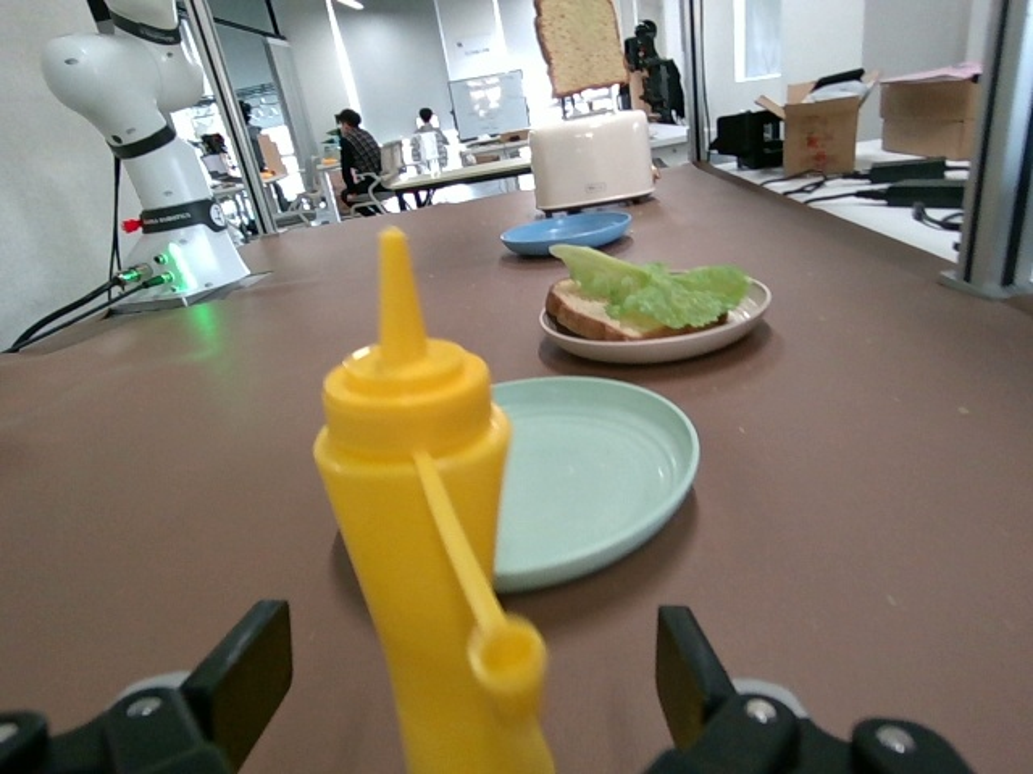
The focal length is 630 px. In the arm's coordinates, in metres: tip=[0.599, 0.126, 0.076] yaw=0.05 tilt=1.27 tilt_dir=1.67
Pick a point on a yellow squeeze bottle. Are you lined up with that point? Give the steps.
Yellow squeeze bottle: at (414, 439)
Spot straight below the gripper: (479, 617)
Offset right in the picture ≈ -0.001 m
Offset up in the picture ≈ -0.012 m (measured parallel to the ground, though from here the point appears above the landing spot)
Picture right, in the arm's axes = (cos(yaw), sin(yaw)) = (cos(0.05), sin(0.05)) = (0.999, 0.050)
Picture up, in the arm's axes = (-sin(yaw), cos(yaw)) = (-0.050, 0.999)
Move = offset right · picture right + offset up · picture up = -0.001 · (0.999, 0.050) + (-0.012) · (-0.050, 0.999) = (0.000, -0.012) m
Target = tip + move = (0.599, 0.126) + (0.000, -0.012) = (0.599, 0.114) m
Length of the move = √(0.000² + (-0.012)²) = 0.012 m
Lined up (within 0.02 m)? 0.012 < 0.02, so yes
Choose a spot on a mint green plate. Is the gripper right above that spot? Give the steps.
Mint green plate: at (604, 452)
Spot straight below the gripper: (479, 617)
Offset right in the picture ≈ 0.052 m
Offset up in the picture ≈ 0.191 m
Picture right, in the arm's axes = (cos(yaw), sin(yaw)) = (cos(0.05), sin(0.05)) = (0.999, 0.050)
Picture up, in the arm's axes = (-sin(yaw), cos(yaw)) = (-0.050, 0.999)
Move = offset right · picture right + offset up · picture up = 0.052 · (0.999, 0.050) + 0.191 · (-0.050, 0.999) = (0.042, 0.193) m
Target = tip + move = (0.599, 0.126) + (0.042, 0.193) = (0.641, 0.319) m
Length of the move = √(0.042² + 0.193²) = 0.198 m
Lined up (within 0.02 m)? 0.198 ≥ 0.02, so no
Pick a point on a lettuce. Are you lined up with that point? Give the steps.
Lettuce: at (648, 294)
Spot straight below the gripper: (479, 617)
Offset right in the picture ≈ 0.117 m
Offset up in the picture ≈ 0.372 m
Picture right, in the arm's axes = (cos(yaw), sin(yaw)) = (cos(0.05), sin(0.05)) = (0.999, 0.050)
Picture up, in the arm's axes = (-sin(yaw), cos(yaw)) = (-0.050, 0.999)
Move = offset right · picture right + offset up · picture up = 0.117 · (0.999, 0.050) + 0.372 · (-0.050, 0.999) = (0.098, 0.377) m
Target = tip + move = (0.599, 0.126) + (0.098, 0.377) = (0.697, 0.503) m
Length of the move = √(0.098² + 0.377²) = 0.390 m
Lined up (within 0.02 m)? 0.390 ≥ 0.02, so no
